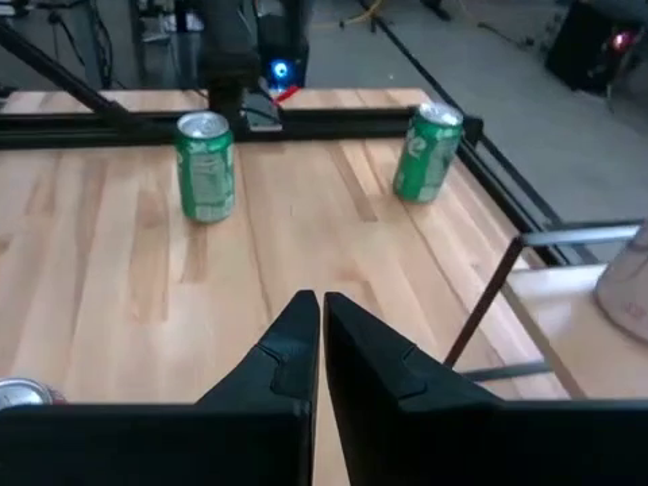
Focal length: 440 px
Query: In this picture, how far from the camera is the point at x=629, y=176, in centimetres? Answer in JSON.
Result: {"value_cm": 234.6}
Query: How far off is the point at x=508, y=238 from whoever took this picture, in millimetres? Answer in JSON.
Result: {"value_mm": 582}
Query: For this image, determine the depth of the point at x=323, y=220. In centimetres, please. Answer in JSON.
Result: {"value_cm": 56.2}
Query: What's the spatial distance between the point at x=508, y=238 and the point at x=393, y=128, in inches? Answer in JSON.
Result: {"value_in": 10.5}
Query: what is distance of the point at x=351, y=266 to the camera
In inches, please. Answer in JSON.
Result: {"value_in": 20.0}
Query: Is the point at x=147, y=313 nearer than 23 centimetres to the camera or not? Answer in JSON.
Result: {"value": false}
